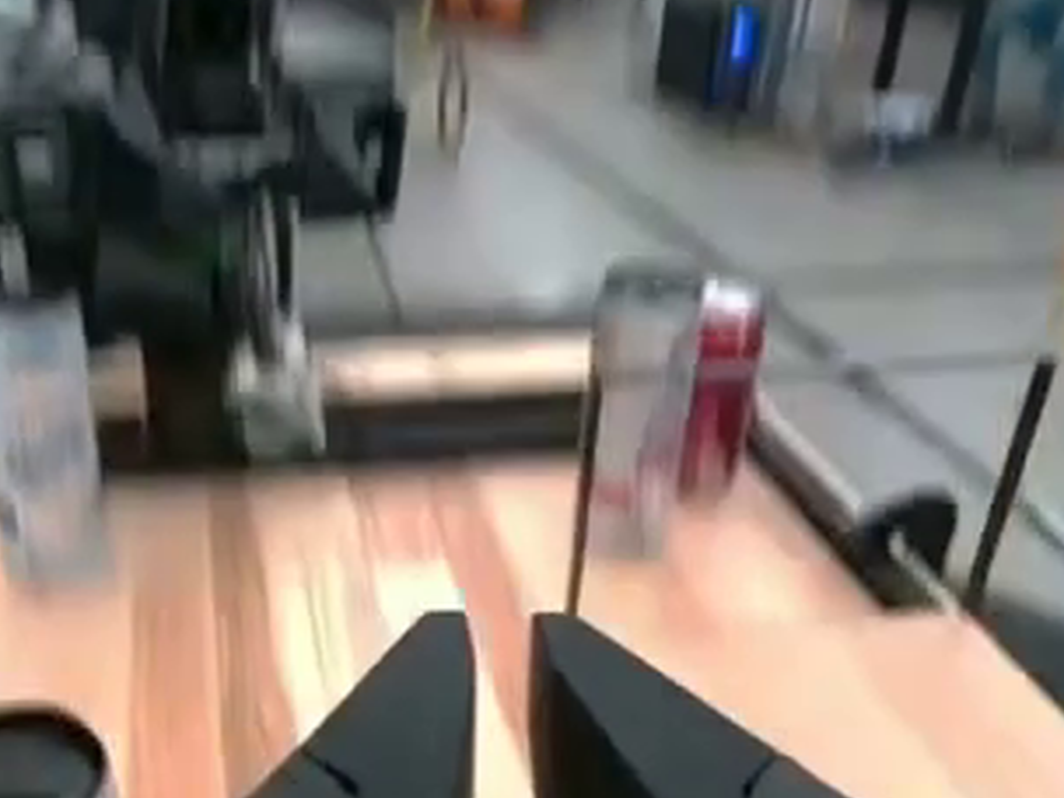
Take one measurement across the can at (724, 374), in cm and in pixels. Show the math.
True size ≈ 13.3 cm
Edge pixels: (710, 497), (735, 285)
Size in pixels = √((735 - 710)² + (497 - 285)²) = 213 px
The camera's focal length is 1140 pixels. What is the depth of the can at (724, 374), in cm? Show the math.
Distance from the camera = focal length · true size / size in pixels = 1140 · 13.3 / 213 = 71.2 cm
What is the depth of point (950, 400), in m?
2.704
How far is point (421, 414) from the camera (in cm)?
76.9
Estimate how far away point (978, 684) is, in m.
0.497
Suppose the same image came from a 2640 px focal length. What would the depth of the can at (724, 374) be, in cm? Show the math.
Distance from the camera = focal length · true size / size in pixels = 2640 · 13.3 / 213 = 164.8 cm
